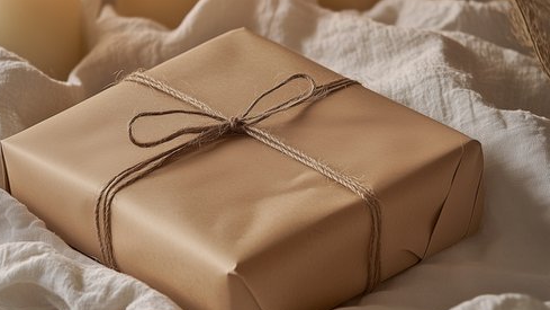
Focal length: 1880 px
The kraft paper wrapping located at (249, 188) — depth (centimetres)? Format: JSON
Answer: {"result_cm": 96.0}
